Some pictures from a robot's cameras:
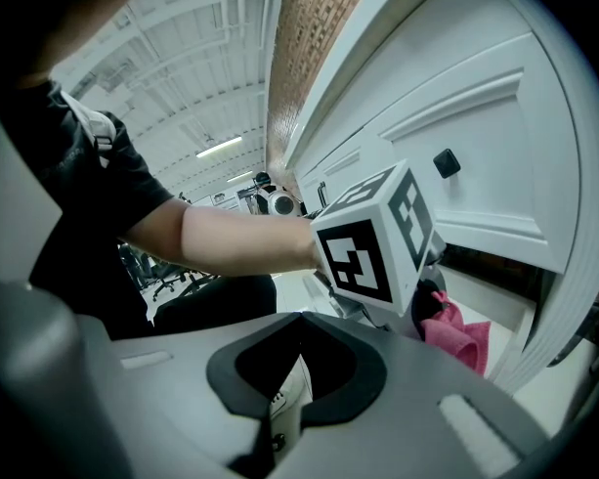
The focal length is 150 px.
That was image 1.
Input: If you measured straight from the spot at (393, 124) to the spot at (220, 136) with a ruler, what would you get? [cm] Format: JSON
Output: {"result_cm": 458.9}
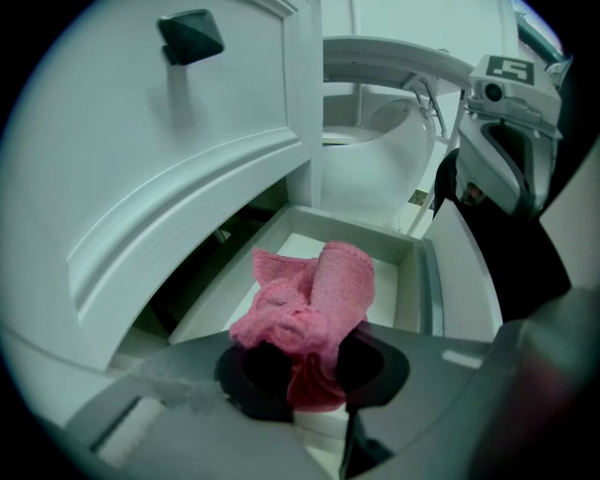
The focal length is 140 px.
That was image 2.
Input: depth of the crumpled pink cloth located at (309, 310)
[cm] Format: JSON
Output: {"result_cm": 6.6}
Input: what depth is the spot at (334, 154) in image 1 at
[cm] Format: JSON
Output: {"result_cm": 37.3}
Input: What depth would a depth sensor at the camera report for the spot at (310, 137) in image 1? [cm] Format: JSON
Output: {"result_cm": 44.7}
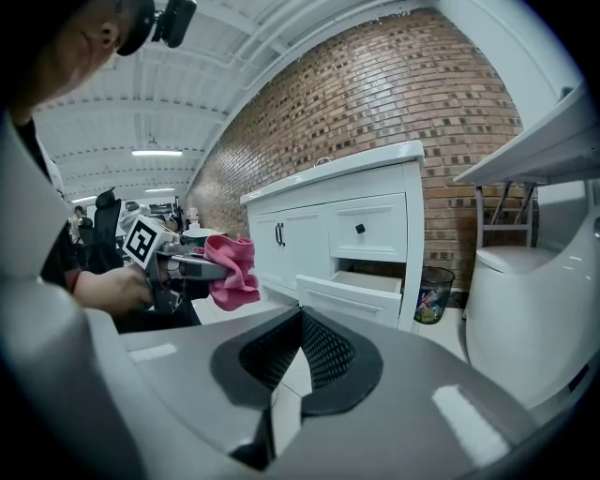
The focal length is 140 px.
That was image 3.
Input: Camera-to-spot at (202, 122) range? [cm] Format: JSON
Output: {"result_cm": 212.4}
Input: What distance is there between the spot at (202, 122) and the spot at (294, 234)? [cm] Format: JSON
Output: {"result_cm": 351.2}
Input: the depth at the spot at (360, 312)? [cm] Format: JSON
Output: {"result_cm": 30.7}
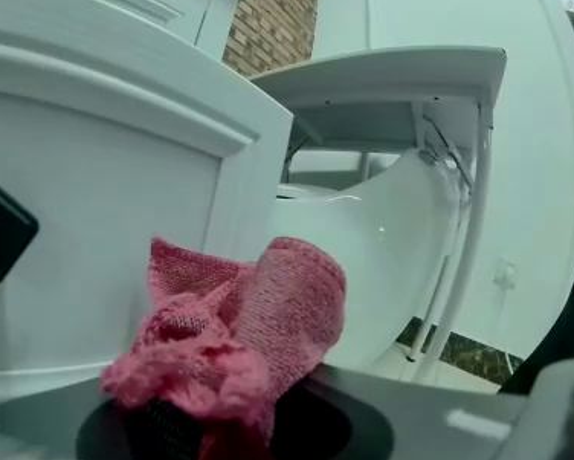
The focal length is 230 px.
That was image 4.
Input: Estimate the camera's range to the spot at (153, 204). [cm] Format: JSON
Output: {"result_cm": 9.1}
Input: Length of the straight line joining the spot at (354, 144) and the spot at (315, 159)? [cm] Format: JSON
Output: {"result_cm": 29.8}
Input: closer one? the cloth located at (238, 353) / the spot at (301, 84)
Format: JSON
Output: {"result": "cloth located at (238, 353)"}
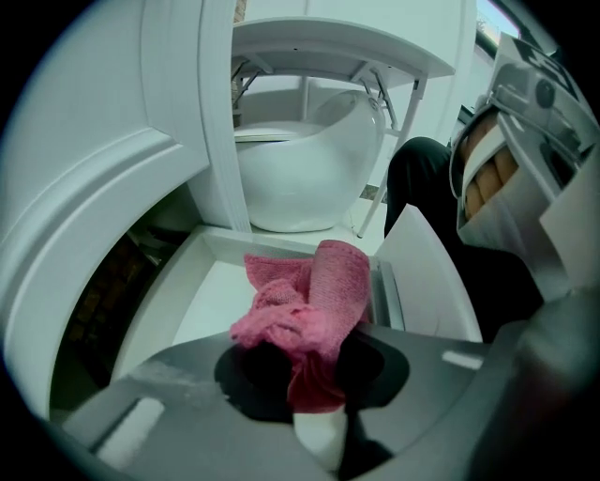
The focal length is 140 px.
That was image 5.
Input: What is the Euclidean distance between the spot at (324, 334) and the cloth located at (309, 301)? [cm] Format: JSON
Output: {"result_cm": 1.9}
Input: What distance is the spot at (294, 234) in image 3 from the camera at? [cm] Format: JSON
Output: {"result_cm": 70.4}
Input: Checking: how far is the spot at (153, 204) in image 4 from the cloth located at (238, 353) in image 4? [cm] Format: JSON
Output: {"result_cm": 7.3}
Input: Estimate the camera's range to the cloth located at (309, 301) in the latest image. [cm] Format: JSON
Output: {"result_cm": 7.6}
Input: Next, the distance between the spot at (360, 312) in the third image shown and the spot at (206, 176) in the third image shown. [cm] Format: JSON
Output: {"result_cm": 424.5}
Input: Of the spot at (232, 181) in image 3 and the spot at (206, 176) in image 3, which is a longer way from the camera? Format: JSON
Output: {"result": "spot at (206, 176) in image 3"}
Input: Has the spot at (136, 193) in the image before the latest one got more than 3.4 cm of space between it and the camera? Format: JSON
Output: {"result": true}
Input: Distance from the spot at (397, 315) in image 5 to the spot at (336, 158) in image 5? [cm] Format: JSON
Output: {"result_cm": 46.2}
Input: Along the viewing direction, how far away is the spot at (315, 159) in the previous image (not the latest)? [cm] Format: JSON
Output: {"result_cm": 116.8}
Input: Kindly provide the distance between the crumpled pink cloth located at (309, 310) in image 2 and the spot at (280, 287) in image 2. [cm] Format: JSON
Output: {"result_cm": 2.1}
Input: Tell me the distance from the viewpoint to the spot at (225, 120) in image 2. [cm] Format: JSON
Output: {"result_cm": 6.8}
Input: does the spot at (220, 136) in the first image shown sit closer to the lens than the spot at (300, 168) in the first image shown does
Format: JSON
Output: {"result": false}
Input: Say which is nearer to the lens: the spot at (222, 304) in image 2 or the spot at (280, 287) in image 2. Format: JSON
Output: {"result": "spot at (280, 287) in image 2"}
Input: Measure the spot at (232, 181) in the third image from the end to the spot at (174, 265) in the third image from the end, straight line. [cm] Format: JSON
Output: {"result_cm": 237.2}
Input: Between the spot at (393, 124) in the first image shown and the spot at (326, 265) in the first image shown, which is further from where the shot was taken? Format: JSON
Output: {"result": "spot at (393, 124) in the first image shown"}
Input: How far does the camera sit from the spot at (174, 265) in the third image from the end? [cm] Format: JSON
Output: {"result_cm": 17.3}
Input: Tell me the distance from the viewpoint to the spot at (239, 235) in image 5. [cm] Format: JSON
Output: {"result_cm": 16.1}
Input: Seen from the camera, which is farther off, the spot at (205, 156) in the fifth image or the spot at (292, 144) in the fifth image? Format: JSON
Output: {"result": "spot at (292, 144) in the fifth image"}
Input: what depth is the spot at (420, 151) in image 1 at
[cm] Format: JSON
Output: {"result_cm": 15.6}
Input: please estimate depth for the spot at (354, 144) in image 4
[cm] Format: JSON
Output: {"result_cm": 89.8}
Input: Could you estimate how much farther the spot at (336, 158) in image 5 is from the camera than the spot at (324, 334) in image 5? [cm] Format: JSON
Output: {"result_cm": 35.0}
